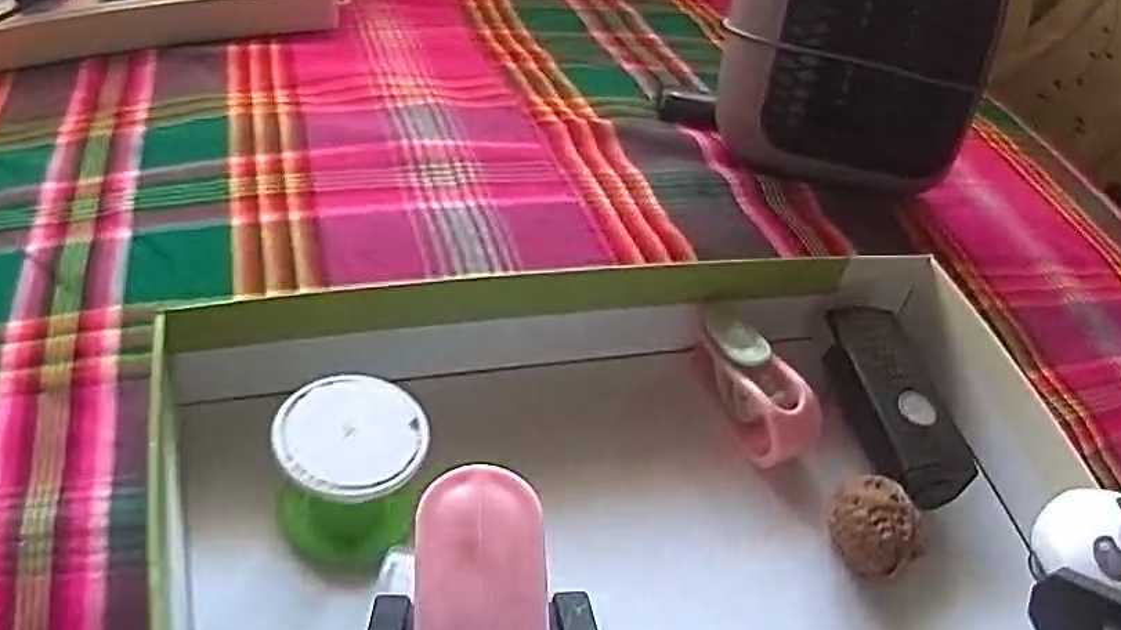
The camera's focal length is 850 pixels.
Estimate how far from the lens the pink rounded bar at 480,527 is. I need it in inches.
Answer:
Measured from the camera, the pink rounded bar at 480,527 is 4.4 inches away.
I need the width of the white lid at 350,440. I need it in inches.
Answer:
To grasp the white lid at 350,440, the gripper must open about 1.3 inches.
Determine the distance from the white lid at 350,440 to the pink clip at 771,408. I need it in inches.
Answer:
The direct distance between the white lid at 350,440 and the pink clip at 771,408 works out to 4.4 inches.
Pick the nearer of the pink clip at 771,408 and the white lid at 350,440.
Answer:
Weighing the pink clip at 771,408 against the white lid at 350,440 for camera distance, the nearer is the white lid.
